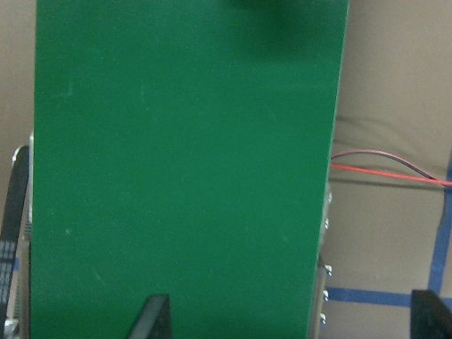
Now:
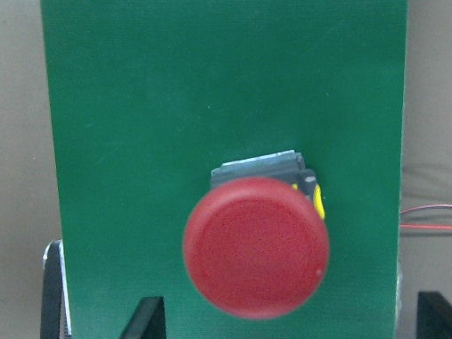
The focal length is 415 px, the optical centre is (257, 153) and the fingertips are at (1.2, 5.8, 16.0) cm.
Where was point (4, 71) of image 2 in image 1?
out of view
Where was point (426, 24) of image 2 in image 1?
out of view
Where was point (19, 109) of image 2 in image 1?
[4, 25]
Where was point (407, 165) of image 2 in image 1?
[352, 117]
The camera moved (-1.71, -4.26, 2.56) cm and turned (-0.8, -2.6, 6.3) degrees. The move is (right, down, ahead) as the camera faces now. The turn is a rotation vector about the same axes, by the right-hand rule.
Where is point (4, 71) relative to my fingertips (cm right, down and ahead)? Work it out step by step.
Same point in image 1: out of view, so can't triangulate
Estimated depth ≈ 24.8 cm
Right of the camera = (x - centre x) · depth / focal length = (4 - 257) · 24.8 / 415 = -15.1 cm
Down from the camera = (y - centre y) · depth / focal length = (71 - 153) · 24.8 / 415 = -4.9 cm
From the fingertips = (right, down, depth) - fingertips = (-15.1, -4.9, 24.8) - (1.2, 5.8, 16.0) = (-16.3, -10.7, 8.8) cm
Between the fingers? no
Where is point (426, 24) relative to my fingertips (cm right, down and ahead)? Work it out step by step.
Same point in image 1: out of view, so can't triangulate
Estimated depth ≈ 23.4 cm
Right of the camera = (x - centre x) · depth / focal length = (426 - 257) · 23.4 / 415 = 9.5 cm
Down from the camera = (y - centre y) · depth / focal length = (24 - 153) · 23.4 / 415 = -7.3 cm
From the fingertips = (right, down, depth) - fingertips = (9.5, -7.3, 23.4) - (1.2, 5.8, 16.0) = (8.3, -13.1, 7.4) cm
Between the fingers? no
